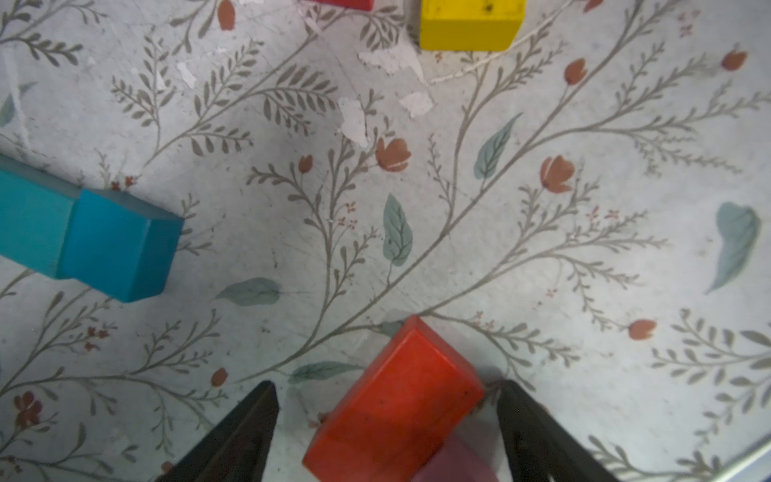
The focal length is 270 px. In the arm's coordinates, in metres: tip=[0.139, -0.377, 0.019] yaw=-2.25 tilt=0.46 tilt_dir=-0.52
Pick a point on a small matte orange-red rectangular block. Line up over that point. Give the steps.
Small matte orange-red rectangular block: pixel (395, 401)
Where the gripper would land: (385, 393)
Error right in the image: about 0.004 m
Error up in the image: about 0.002 m
Image right, in the arm's axes = (cos(yaw), sin(yaw)) = (cos(-2.25), sin(-2.25)) = (-0.628, -0.778)
Image up, in the arm's axes = (-sin(yaw), cos(yaw)) = (0.778, -0.628)
Move = error right * image right + error up * image up = 0.004 * (-0.628, -0.778) + 0.002 * (0.778, -0.628) = (-0.001, -0.004) m
Goal = tip + move = (0.139, -0.377) + (-0.001, -0.004) = (0.138, -0.381) m
Length of the move = sqrt((-0.001)^2 + (-0.004)^2) = 0.004 m
Already lined up (within 0.02 m)? 0.004 < 0.02, so yes
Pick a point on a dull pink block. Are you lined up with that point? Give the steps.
Dull pink block: pixel (455, 464)
Where the gripper would land: (385, 393)
Error right in the image: about 0.023 m
Error up in the image: about -0.017 m
Image right, in the arm's axes = (cos(yaw), sin(yaw)) = (cos(-2.25), sin(-2.25)) = (-0.628, -0.778)
Image up, in the arm's axes = (-sin(yaw), cos(yaw)) = (0.778, -0.628)
Move = error right * image right + error up * image up = 0.023 * (-0.628, -0.778) + (-0.017) * (0.778, -0.628) = (-0.028, -0.007) m
Goal = tip + move = (0.139, -0.377) + (-0.028, -0.007) = (0.111, -0.384) m
Length of the move = sqrt((-0.028)^2 + (-0.007)^2) = 0.029 m
Lined up (within 0.02 m)? 0.029 >= 0.02, so no
